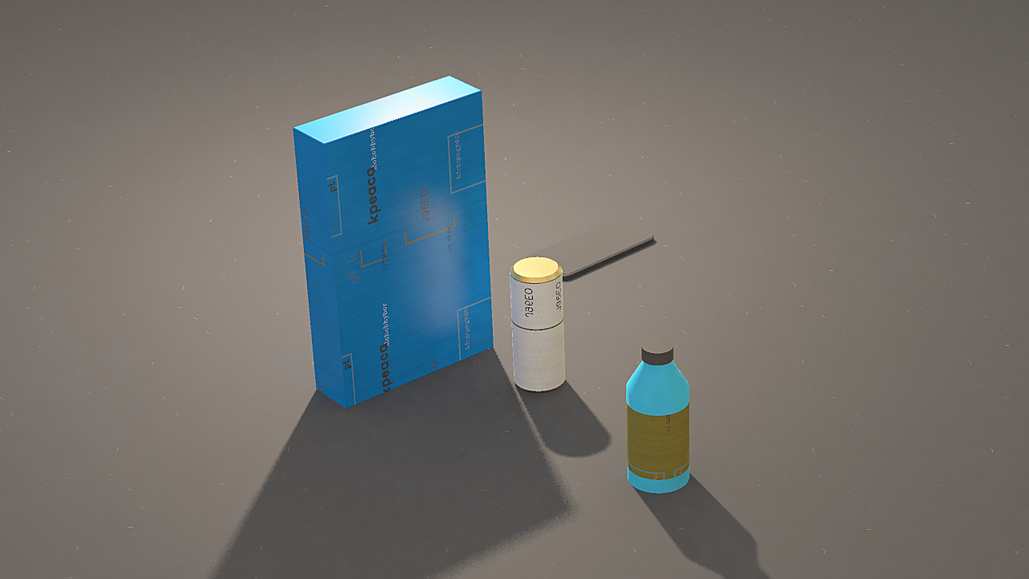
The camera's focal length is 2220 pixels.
Which of the phone at <595, 247> or the bottle at <657, 420> is the shorter distance from the camera?
The bottle.

So how far away from us is the box at <395, 238> in this picture (meters)?
Approx. 2.23 metres.

Checking: how far is the can at <537, 324> from my camera right now (meters)?
Approx. 2.24 metres.

Check whether the distance from the camera to the surface at <854, 537> is below 1 metre. True or false?
False.

If I'm looking through this camera, how far away is the surface at <345, 158> (meters)?
Approx. 2.15 metres.

How far off is the surface at <454, 327> from the phone at <595, 247> (meters)?
Approx. 0.29 metres.

Tell me how far into the scene the surface at <688, 408> sits, measured from the camera. Measure in meters.
Approx. 2.09 metres.

How far are the bottle at <657, 420> and the can at <537, 324> from each other (meters)?
Approx. 0.22 metres.

